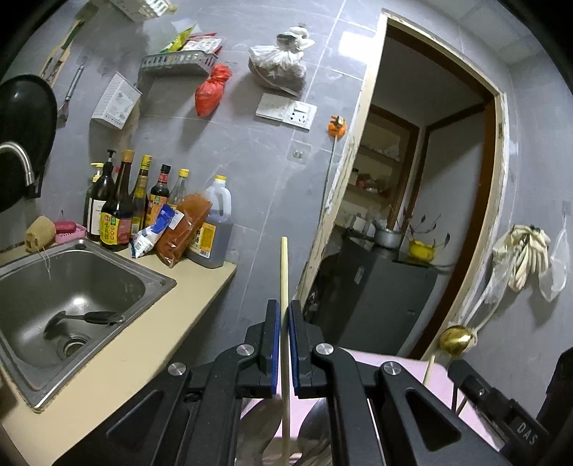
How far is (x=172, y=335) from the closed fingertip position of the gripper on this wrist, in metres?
0.27

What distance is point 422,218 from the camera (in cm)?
138.8

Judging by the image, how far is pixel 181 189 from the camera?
2.004 feet

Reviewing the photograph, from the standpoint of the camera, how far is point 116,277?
1.376 ft

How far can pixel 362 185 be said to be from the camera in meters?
1.85

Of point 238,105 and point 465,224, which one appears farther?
point 465,224

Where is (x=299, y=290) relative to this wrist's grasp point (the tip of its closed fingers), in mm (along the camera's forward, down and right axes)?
(571, 95, 52)

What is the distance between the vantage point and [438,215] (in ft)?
4.06

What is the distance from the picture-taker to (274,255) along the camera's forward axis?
676 millimetres

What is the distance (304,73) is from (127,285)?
73.3 cm

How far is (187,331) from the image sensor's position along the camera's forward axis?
333 millimetres

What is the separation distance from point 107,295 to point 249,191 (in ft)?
1.60

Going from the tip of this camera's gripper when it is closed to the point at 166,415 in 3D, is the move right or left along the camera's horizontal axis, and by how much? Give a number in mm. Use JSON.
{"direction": "left", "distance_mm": 33}

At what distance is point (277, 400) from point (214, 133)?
69.7cm

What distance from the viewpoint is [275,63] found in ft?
1.48

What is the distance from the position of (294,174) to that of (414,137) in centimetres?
177.2

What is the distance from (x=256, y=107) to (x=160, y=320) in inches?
24.43

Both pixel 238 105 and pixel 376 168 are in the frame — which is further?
pixel 376 168

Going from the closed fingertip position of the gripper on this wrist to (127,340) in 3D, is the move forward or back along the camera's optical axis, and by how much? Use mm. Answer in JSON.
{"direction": "forward", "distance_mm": 116}

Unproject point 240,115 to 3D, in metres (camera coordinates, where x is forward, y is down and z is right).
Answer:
(0.577, -0.410, -0.129)

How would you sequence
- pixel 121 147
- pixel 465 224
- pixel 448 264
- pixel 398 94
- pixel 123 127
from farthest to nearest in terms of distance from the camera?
pixel 398 94
pixel 448 264
pixel 465 224
pixel 121 147
pixel 123 127

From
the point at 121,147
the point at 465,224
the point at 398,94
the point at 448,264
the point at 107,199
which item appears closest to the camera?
the point at 107,199

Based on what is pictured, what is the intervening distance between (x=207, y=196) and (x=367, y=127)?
186.2 cm

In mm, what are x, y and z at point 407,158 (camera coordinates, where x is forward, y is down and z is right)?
(1679, -838, 1143)

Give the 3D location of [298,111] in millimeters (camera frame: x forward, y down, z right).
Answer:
(564, -411, 46)

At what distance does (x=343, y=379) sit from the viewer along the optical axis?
0.202 ft

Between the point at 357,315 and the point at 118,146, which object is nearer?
the point at 118,146
